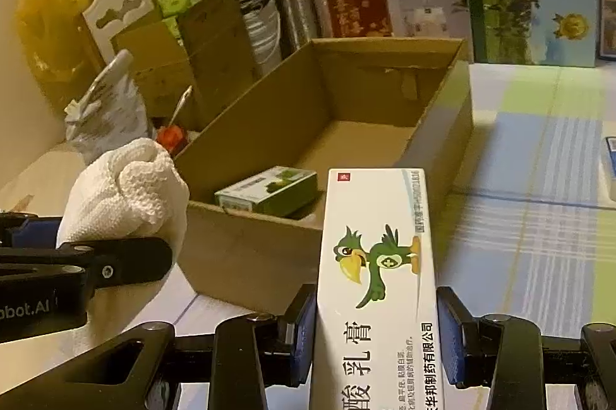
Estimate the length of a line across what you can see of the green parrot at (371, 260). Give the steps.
Actual size ≈ 2.5 cm
Opposite edges: (343, 272), (418, 241)
Apparent size = √((418 - 343)² + (272 - 241)²) = 81 px
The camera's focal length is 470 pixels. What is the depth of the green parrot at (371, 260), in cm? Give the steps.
Distance from the camera = focal length × actual size / apparent size = 470 × 2.5 / 81 = 14.5 cm
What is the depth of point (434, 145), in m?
0.441
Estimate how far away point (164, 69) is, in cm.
125.3
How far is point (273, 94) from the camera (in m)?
0.552
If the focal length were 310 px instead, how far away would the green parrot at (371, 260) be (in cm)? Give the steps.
Distance from the camera = focal length × actual size / apparent size = 310 × 2.5 / 81 = 9.6 cm
